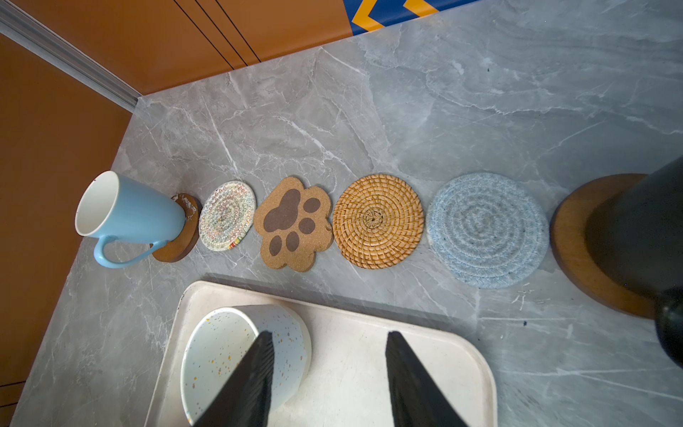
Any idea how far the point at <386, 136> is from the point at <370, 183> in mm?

About 66 millimeters apart.

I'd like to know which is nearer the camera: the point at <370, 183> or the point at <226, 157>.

It looks like the point at <370, 183> is nearer.

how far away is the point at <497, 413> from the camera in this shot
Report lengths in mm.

197 millimeters from the camera.

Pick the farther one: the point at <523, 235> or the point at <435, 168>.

I think the point at <435, 168>.

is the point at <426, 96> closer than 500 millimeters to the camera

yep

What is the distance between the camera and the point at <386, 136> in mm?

313 millimeters.

